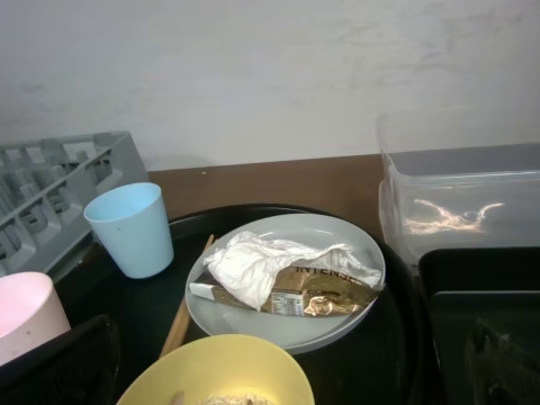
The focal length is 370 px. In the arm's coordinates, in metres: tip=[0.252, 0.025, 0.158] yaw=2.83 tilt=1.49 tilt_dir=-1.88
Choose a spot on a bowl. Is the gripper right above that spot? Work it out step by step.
Bowl: pixel (215, 371)
Spot straight below the gripper: below the picture
Gap right in the picture ≈ -0.071 m
Gap up in the picture ≈ 0.097 m
Picture right, in the arm's axes = (cos(yaw), sin(yaw)) = (cos(2.83), sin(2.83)) = (-0.952, 0.307)
Picture up, in the arm's axes = (-sin(yaw), cos(yaw)) = (-0.307, -0.952)
Move = gap right * picture right + gap up * picture up = -0.071 * (-0.952, 0.307) + 0.097 * (-0.307, -0.952) = (0.038, -0.114) m
Goal = tip + move = (0.252, 0.025) + (0.038, -0.114) = (0.290, -0.089) m
Length of the move = sqrt(0.038^2 + (-0.114)^2) = 0.120 m
Lined up (within 0.02 m)? 0.120 >= 0.02, so no
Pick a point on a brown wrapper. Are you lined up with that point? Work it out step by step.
Brown wrapper: pixel (321, 289)
Spot straight below the gripper: below the picture
Gap right in the picture ≈ 0.008 m
Gap up in the picture ≈ 0.168 m
Picture right, in the arm's axes = (cos(yaw), sin(yaw)) = (cos(2.83), sin(2.83)) = (-0.952, 0.307)
Picture up, in the arm's axes = (-sin(yaw), cos(yaw)) = (-0.307, -0.952)
Move = gap right * picture right + gap up * picture up = 0.008 * (-0.952, 0.307) + 0.168 * (-0.307, -0.952) = (-0.059, -0.157) m
Goal = tip + move = (0.252, 0.025) + (-0.059, -0.157) = (0.193, -0.132) m
Length of the move = sqrt((-0.059)^2 + (-0.157)^2) = 0.168 m
Lined up (within 0.02 m)? 0.168 >= 0.02, so no
